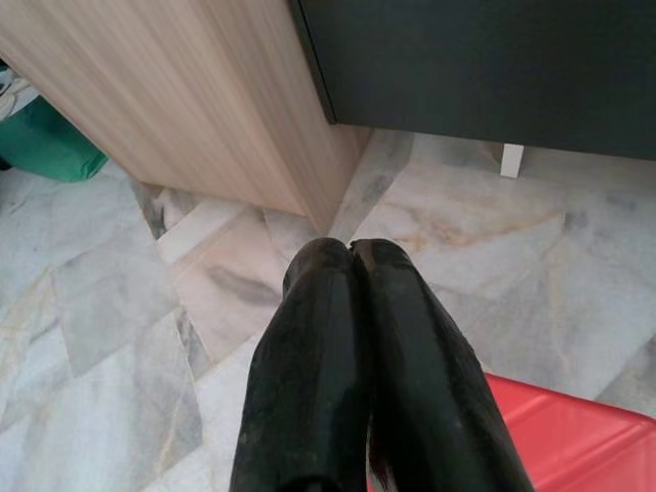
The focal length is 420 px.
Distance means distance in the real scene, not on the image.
Point (203, 271) and point (452, 148) sit about 68 cm from each other.
Point (224, 333) and point (637, 450) sit about 77 cm from each other.
Point (48, 64) and point (57, 256) sit about 61 cm from each other.
Of point (452, 148) and point (290, 24), the more remote from the camera is point (452, 148).
Point (637, 450) sits 31 cm from the camera.
